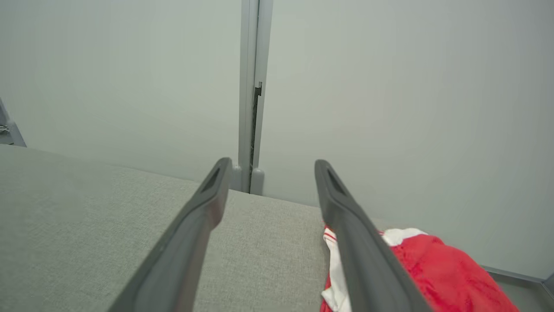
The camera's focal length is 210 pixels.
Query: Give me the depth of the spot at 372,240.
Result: Roughly 6.4 cm from the viewpoint.
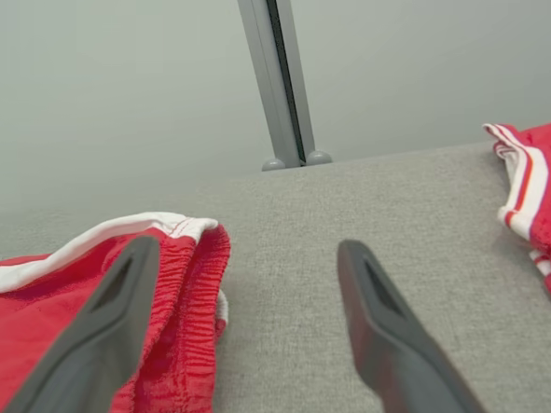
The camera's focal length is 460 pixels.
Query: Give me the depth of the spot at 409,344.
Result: Roughly 7.7 cm from the viewpoint.
